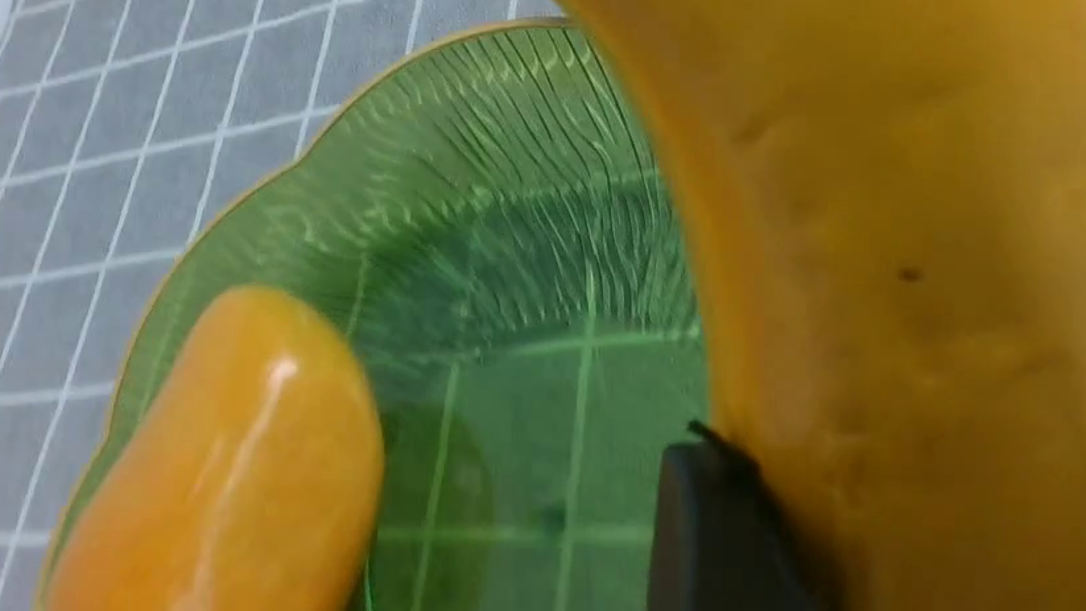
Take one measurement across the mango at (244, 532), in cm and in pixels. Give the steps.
Real size ≈ 6.8 cm
Edge pixels: (110, 469), (353, 584)
Apparent size = √((353 − 110)² + (584 − 469)²) = 269 px
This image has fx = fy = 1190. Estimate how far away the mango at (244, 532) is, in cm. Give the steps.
Distance = focal length × real size ÷ apparent size = 1190 × 6.8 ÷ 269 = 30.1 cm
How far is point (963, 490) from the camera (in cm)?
8.7
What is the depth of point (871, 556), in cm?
9.1
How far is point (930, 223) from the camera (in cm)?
8.0
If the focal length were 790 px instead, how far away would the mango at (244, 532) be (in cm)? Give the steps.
Distance = focal length × real size ÷ apparent size = 790 × 6.8 ÷ 269 = 20.0 cm
